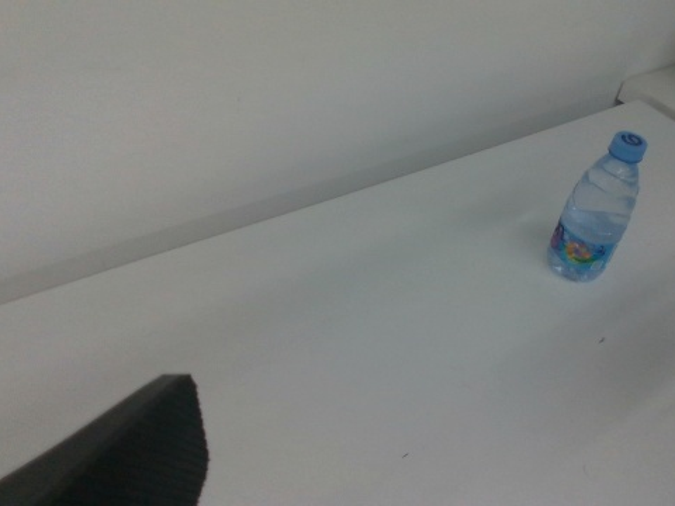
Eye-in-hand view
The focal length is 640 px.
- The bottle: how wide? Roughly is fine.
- Approx. 61 mm.
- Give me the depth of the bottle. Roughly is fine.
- Approx. 600 mm.
